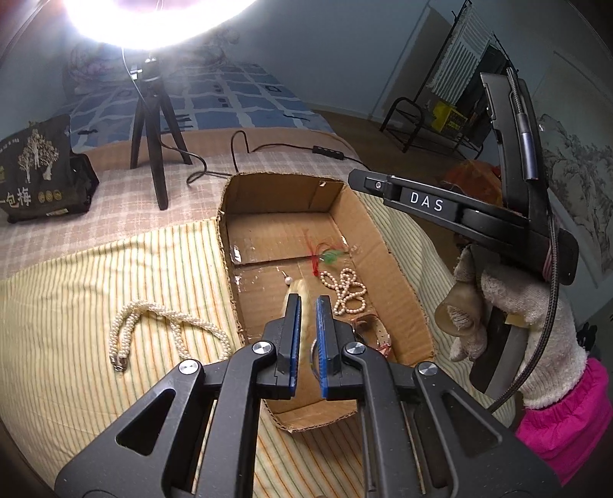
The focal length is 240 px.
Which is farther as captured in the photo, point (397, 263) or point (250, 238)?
point (250, 238)

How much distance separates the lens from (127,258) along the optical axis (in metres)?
0.216

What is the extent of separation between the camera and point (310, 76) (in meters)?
1.436

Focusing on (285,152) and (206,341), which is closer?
(206,341)

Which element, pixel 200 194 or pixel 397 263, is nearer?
pixel 397 263

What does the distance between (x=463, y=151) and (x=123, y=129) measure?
11.246 feet

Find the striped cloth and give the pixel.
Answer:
(95, 291)

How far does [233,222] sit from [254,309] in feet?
0.381

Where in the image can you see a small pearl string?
[346, 291]

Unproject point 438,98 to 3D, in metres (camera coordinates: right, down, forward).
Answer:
(1.223, -1.334, 1.655)

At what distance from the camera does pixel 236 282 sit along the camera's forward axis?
0.243 metres

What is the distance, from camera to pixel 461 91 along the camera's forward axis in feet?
4.672

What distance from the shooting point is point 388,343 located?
224mm

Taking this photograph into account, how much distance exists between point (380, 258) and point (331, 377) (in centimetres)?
22.1

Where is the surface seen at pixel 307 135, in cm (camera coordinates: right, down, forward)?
(0.2, -25.6, 53.3)

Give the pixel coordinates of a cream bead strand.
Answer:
(306, 317)

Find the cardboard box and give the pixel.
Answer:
[387,245]

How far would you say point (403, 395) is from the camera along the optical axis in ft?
0.200

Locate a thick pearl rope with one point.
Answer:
(179, 337)

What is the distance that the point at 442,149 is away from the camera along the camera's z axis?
216.2 centimetres

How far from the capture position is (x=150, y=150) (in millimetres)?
244

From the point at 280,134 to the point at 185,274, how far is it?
1.286 ft

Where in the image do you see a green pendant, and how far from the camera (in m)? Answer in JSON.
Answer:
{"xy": [330, 258], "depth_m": 0.303}
